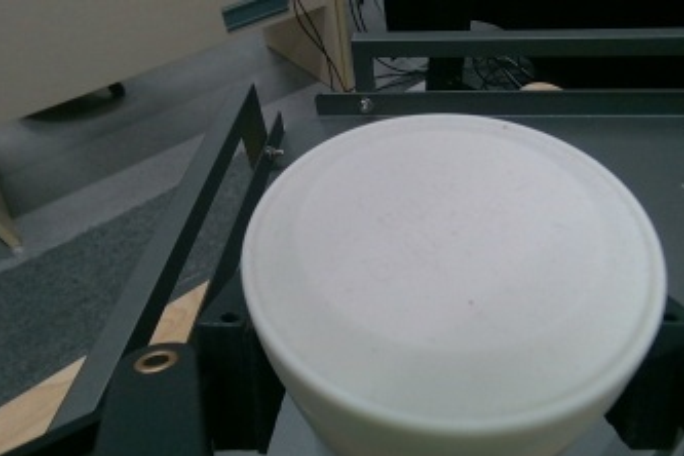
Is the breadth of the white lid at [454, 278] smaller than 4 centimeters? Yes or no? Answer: No
